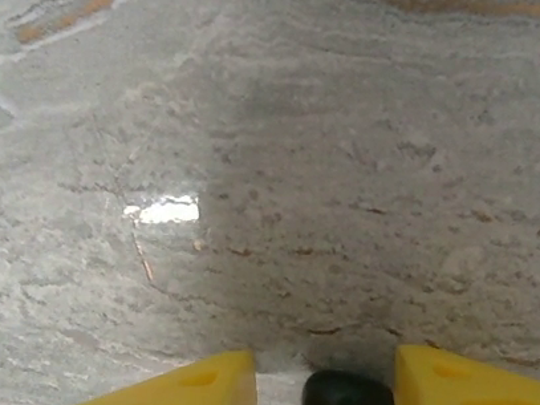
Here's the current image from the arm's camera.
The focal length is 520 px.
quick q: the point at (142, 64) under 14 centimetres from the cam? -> Yes.
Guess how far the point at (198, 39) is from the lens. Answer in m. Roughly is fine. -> 0.07 metres.
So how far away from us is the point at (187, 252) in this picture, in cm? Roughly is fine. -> 9 centimetres.
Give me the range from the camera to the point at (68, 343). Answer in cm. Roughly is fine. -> 11 centimetres.
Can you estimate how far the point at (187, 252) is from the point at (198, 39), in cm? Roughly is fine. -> 4 centimetres.
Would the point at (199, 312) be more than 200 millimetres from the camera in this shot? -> No.
